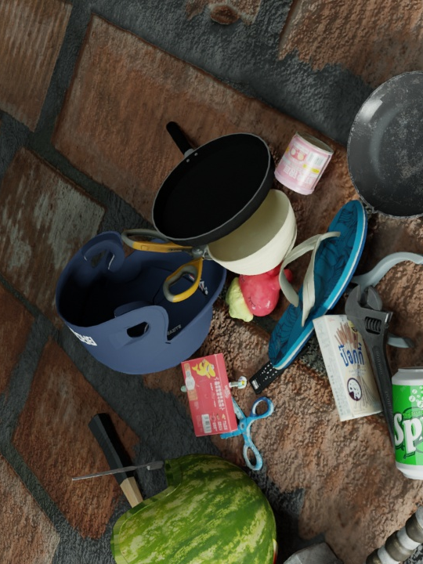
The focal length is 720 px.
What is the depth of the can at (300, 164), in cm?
110.1
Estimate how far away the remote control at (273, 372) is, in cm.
116.0
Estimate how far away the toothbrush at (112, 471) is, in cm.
127.1
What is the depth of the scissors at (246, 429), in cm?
119.7
